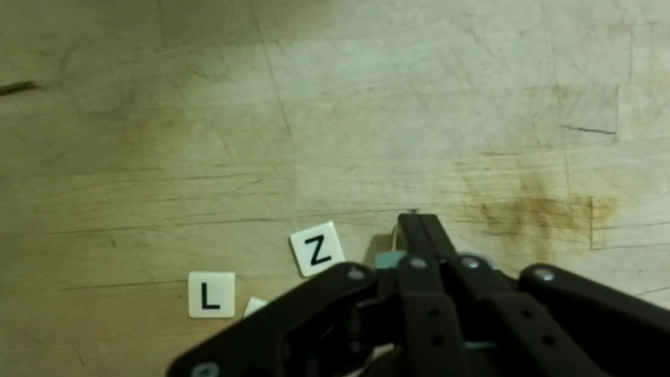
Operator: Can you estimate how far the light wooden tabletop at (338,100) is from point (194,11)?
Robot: Roughly 2.6 inches.
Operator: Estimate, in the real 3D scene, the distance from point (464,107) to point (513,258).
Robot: Roughly 2.7 inches.
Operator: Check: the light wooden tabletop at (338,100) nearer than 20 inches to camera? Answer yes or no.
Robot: Yes.
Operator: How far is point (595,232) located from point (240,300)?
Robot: Roughly 6.1 inches.
